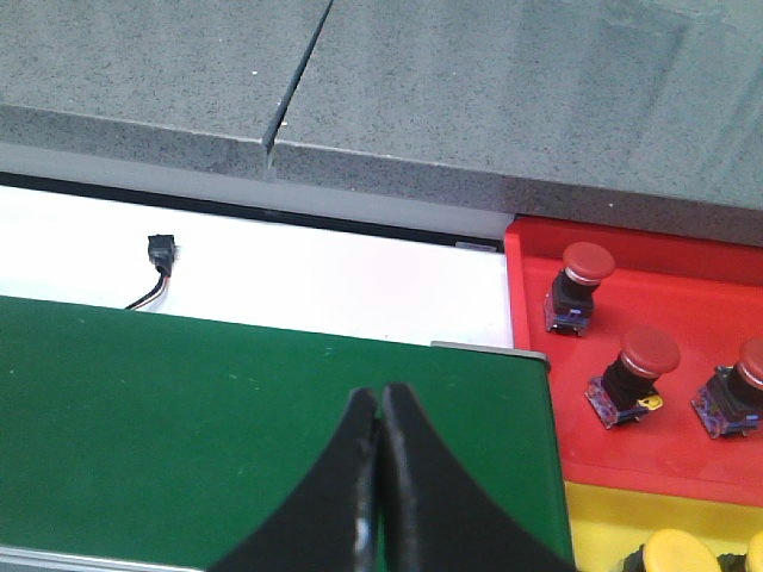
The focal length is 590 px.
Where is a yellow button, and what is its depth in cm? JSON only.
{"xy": [671, 551], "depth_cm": 29.5}
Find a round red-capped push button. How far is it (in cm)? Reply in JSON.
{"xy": [650, 354], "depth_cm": 38.2}
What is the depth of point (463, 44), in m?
0.647
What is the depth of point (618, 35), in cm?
70.3
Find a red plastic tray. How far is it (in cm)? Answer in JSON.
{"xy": [695, 288], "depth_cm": 53.8}
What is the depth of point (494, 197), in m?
0.498
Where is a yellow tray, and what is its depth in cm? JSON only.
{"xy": [613, 521], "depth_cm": 37.7}
